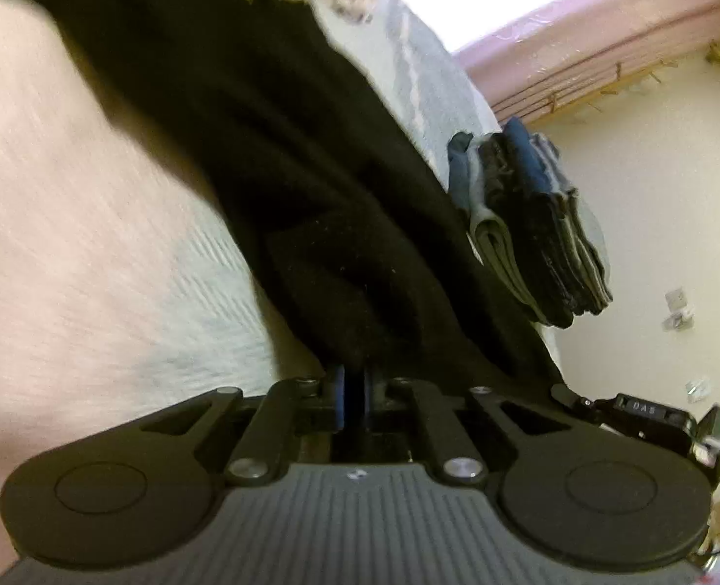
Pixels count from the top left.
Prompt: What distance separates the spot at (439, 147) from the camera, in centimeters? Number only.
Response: 52.5

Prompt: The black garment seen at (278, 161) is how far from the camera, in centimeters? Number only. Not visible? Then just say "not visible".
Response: 19.1

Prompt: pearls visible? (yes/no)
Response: No.

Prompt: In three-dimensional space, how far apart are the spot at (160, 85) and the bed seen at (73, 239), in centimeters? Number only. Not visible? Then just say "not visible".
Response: 9.8

